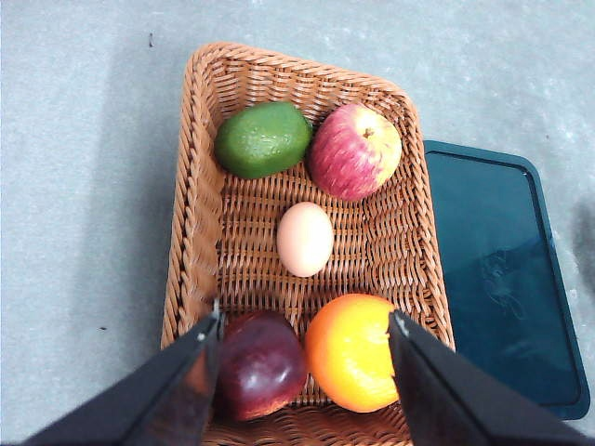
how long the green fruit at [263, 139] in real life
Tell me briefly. 0.075 m or so.
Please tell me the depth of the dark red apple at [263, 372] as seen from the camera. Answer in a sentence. It's 0.248 m away.
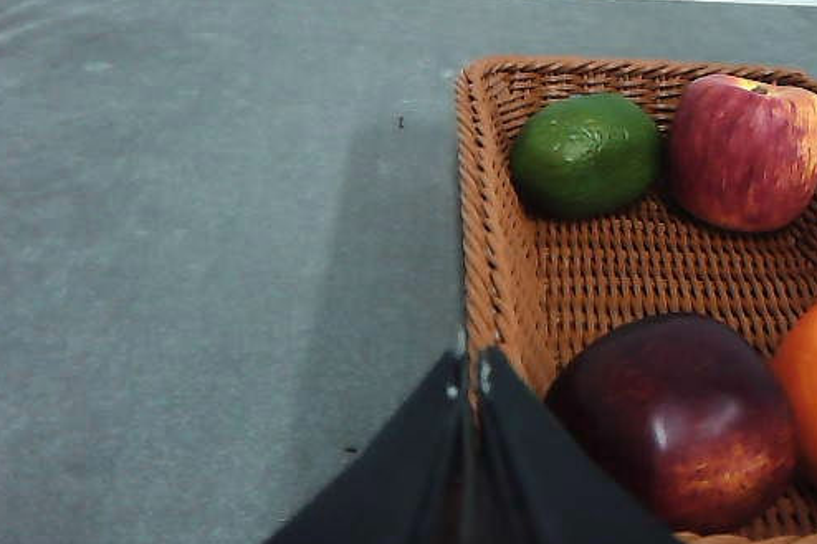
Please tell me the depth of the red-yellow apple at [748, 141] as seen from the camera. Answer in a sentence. It's 0.328 m away.
